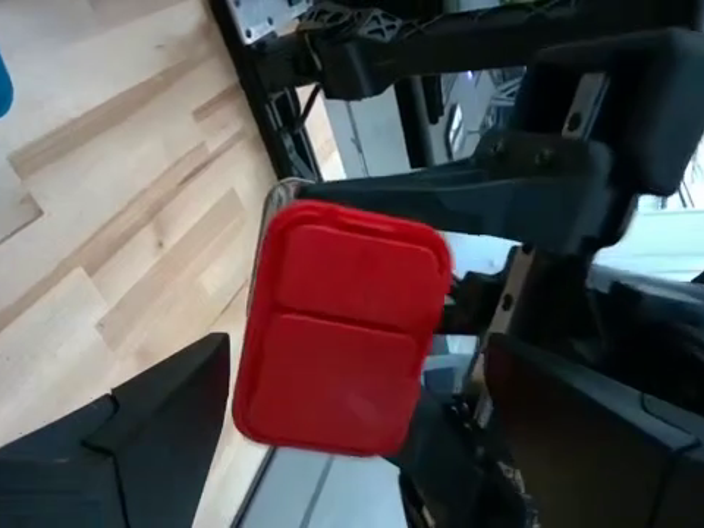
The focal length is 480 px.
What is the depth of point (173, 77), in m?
0.436
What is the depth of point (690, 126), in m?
0.121
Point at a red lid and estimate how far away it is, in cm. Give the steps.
Location: (339, 326)
Opposite edges: (317, 451), (365, 211)
Span in pixels = √((365 - 317)² + (451 - 211)²) = 245 px
Physical span ≈ 6.2 cm
Distance = focal length × physical span / span in pixels = 480 × 6.2 / 245 = 12.1 cm
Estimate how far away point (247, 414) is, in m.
0.117
